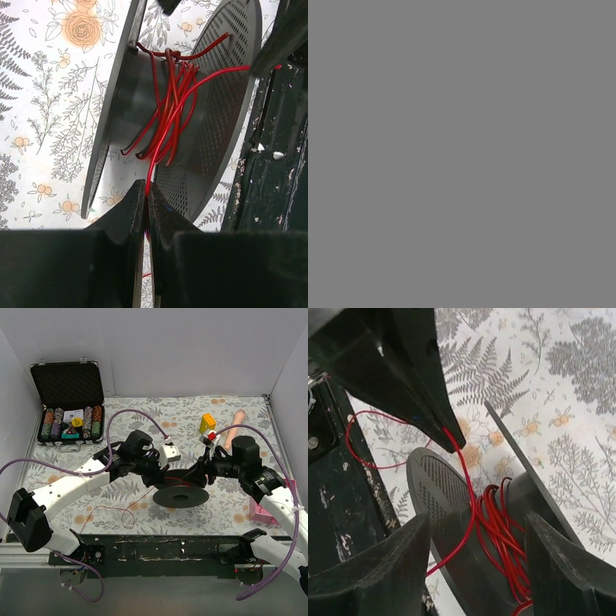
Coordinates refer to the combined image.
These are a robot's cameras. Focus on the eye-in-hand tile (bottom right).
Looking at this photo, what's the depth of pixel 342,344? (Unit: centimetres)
12.3 centimetres
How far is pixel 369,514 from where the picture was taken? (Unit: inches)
17.3 inches
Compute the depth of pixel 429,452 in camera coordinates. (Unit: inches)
10.0 inches
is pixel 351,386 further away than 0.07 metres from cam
Yes
